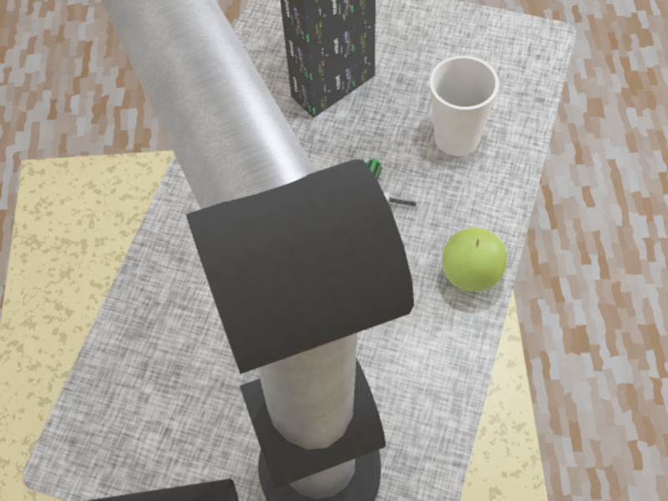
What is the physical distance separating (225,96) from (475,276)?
1.492 feet

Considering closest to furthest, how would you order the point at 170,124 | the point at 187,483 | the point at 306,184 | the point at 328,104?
the point at 306,184
the point at 170,124
the point at 187,483
the point at 328,104

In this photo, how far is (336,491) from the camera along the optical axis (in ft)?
2.624

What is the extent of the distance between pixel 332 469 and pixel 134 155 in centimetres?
44.7

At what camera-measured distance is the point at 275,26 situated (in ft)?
3.649

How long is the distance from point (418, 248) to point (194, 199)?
23.8 cm

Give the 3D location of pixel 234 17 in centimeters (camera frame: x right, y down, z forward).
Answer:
(-20.1, -46.9, 193.8)

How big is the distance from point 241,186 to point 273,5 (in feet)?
2.357

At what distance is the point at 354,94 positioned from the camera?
1.058m

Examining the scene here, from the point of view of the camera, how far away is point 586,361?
60.82 inches

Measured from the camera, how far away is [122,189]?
1008 mm

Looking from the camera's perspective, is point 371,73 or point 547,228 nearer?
point 371,73

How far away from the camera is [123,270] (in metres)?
0.958

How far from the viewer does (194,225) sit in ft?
1.429

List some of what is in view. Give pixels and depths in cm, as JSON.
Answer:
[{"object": "bolt", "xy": [399, 200], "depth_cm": 97.8}]

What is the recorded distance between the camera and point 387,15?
1.115 metres

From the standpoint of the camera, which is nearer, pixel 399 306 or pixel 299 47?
pixel 399 306

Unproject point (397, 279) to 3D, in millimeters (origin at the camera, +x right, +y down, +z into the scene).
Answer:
(29, 13, 436)
